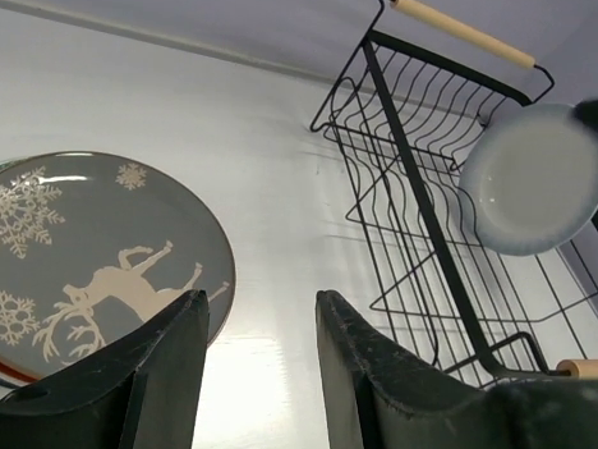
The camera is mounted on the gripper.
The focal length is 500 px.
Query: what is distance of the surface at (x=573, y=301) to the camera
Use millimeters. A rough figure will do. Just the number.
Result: 779
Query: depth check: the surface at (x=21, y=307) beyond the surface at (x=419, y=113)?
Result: No.
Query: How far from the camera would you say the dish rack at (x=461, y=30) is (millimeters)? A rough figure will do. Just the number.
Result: 641
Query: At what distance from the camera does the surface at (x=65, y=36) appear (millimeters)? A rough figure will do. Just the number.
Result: 570
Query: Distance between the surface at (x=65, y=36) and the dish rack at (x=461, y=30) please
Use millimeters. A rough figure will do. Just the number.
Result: 479
